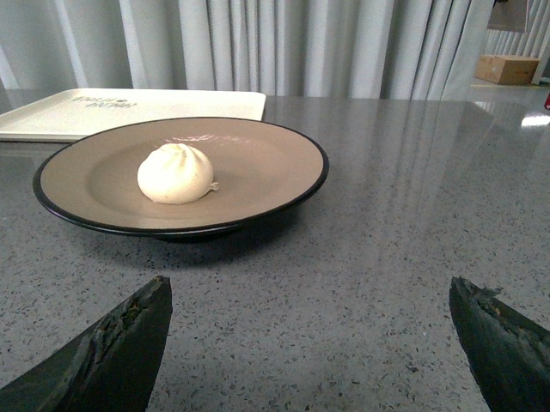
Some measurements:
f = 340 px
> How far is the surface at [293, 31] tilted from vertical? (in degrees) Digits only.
4
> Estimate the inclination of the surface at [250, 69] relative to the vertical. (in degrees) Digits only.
10
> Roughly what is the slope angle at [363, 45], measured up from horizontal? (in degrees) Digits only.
87
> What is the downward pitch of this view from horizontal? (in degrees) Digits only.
29
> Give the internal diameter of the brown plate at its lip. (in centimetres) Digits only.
19.9
